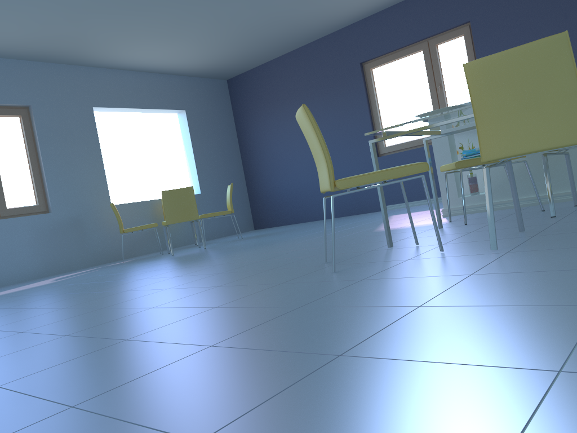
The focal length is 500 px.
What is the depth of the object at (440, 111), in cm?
237.6
